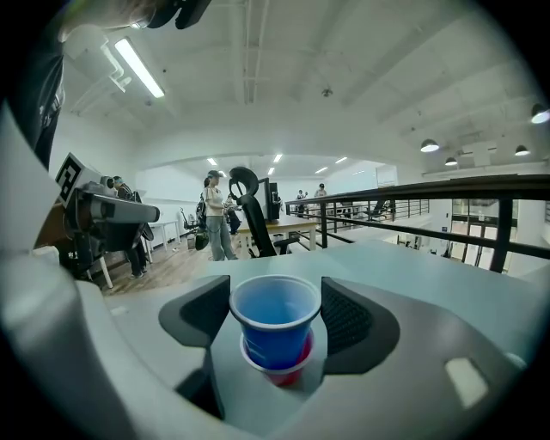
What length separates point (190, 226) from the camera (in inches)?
183.67

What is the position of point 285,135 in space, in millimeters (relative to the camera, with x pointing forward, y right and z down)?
(2745, 242, -1888)

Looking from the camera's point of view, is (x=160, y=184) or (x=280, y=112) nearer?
(x=280, y=112)

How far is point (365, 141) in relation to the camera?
3.060 metres

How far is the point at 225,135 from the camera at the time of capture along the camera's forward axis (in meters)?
2.518

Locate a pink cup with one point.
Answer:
[291,370]

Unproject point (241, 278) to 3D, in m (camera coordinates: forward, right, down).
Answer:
(0.373, -0.106, 0.190)

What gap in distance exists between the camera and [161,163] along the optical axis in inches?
91.59

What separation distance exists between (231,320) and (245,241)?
992mm

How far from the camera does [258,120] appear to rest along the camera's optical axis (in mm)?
2570

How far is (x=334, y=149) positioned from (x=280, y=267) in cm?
354.4

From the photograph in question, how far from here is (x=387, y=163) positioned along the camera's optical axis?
335.1cm

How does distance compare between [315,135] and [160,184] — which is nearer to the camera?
[315,135]

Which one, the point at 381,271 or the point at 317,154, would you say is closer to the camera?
the point at 381,271

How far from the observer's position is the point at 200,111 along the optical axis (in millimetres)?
2278

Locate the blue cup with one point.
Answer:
(276, 327)

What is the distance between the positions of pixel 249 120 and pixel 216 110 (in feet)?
2.758

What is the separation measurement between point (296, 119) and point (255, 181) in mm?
3084

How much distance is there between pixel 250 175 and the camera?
23.07 inches
